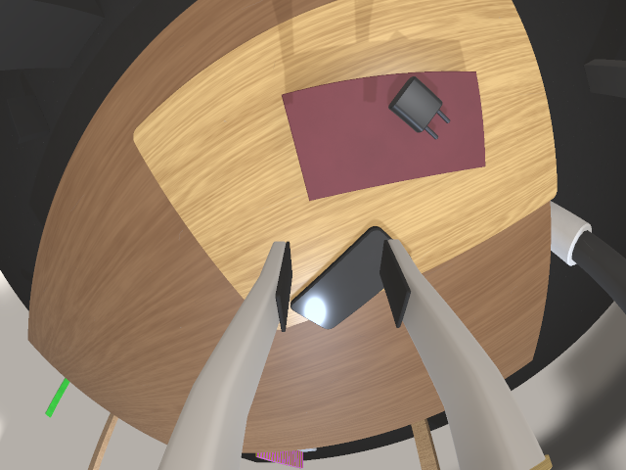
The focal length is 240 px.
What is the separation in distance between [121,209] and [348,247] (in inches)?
11.45

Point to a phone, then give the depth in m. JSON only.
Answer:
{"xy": [344, 282], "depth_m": 0.283}

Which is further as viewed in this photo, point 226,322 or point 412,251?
point 226,322

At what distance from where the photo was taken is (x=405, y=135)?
0.18m

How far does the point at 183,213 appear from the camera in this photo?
0.25m

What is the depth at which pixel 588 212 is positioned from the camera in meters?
1.07

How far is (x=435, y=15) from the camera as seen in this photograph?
0.15 meters

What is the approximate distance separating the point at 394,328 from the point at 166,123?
40.0 cm

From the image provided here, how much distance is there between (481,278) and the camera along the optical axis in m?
0.30

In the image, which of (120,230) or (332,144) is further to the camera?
(120,230)

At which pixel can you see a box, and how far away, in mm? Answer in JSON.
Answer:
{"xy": [376, 139], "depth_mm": 186}

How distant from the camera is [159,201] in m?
0.24

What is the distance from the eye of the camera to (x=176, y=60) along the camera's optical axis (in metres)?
0.18

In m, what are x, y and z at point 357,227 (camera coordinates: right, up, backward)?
(0.048, 0.008, -0.260)

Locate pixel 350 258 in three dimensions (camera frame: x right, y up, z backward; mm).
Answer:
(42, -27, -268)

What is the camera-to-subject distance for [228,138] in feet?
0.71

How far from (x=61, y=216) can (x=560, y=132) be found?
2.10m

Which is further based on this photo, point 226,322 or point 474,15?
point 226,322

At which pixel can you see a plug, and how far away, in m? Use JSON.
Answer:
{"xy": [417, 106], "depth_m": 0.160}

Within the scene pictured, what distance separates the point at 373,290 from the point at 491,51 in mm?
322
